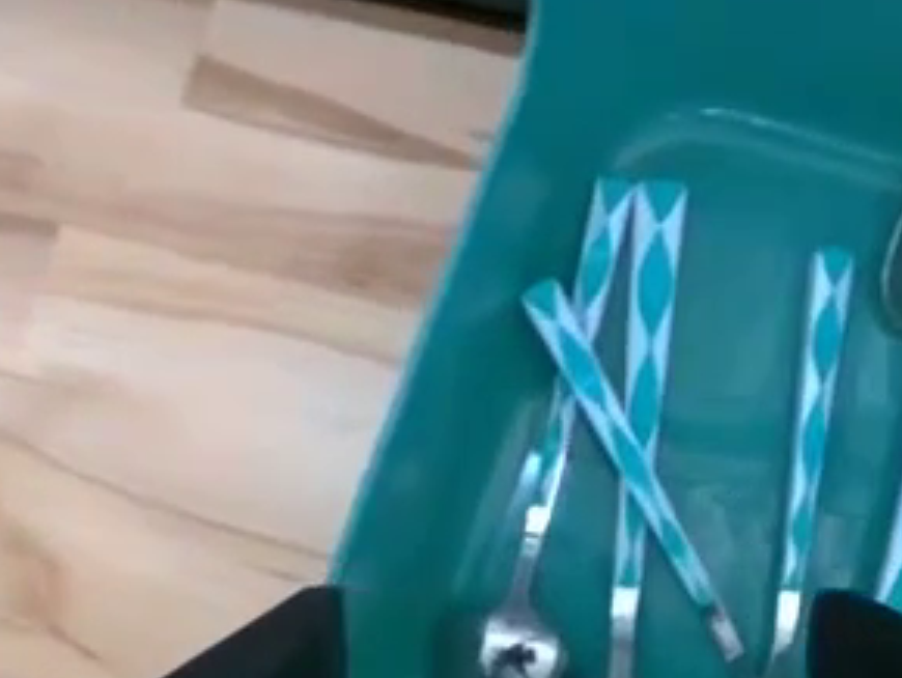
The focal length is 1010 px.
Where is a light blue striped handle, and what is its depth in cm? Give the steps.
Location: (555, 321)
Edges: (536, 284), (727, 661)
Span in pixels = sqrt((727 - 536)^2 + (661 - 284)^2) = 423 px
Real span ≈ 11.9 cm
Depth = focal length * real span / span in pixels = 1010 * 11.9 / 423 = 28.4 cm
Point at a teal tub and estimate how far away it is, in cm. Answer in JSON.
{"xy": [776, 51], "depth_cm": 27.6}
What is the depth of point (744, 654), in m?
0.282
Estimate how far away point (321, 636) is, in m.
0.094
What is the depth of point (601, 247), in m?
0.296
